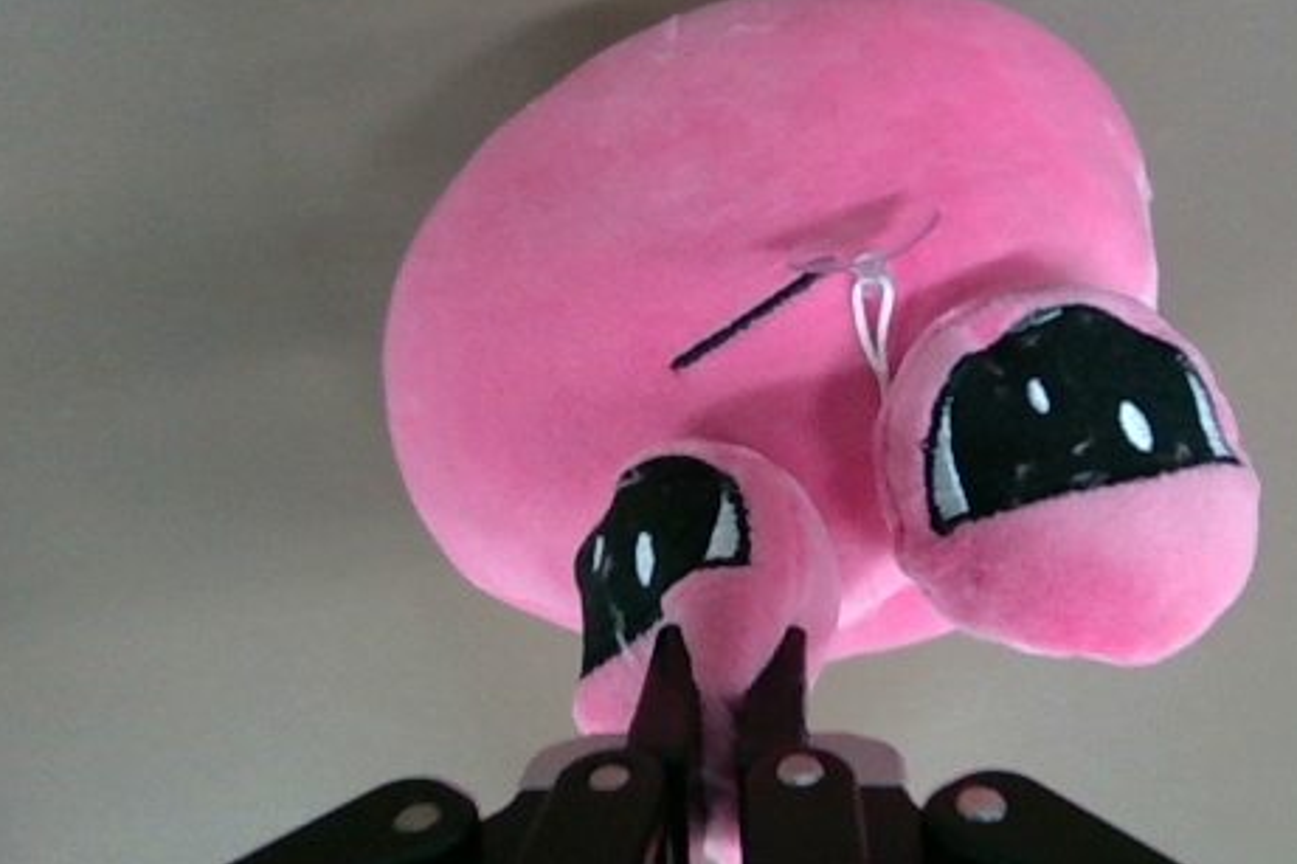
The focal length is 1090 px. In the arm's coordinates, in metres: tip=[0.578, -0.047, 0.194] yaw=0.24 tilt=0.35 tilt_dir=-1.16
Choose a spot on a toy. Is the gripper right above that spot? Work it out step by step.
Toy: at (780, 339)
Where the gripper would land: (720, 200)
Error right in the image ≈ 0.011 m
Error up in the image ≈ 0.025 m (measured in the arm's xy plane; from this camera angle, the point appears below the landing spot)
Image right, in the arm's axes = (cos(yaw), sin(yaw)) = (cos(0.24), sin(0.24)) = (0.971, 0.238)
Image up, in the arm's axes = (-sin(yaw), cos(yaw)) = (-0.238, 0.971)
Move = error right × image right + error up × image up = 0.011 × (0.971, 0.238) + 0.025 × (-0.238, 0.971) = (0.005, 0.027) m
Target = tip + move = (0.578, -0.047) + (0.005, 0.027) = (0.583, -0.020) m
Distance to move = √(0.005² + 0.027²) = 0.027 m
Lined up (within 0.02 m)? 0.027 ≥ 0.02, so no
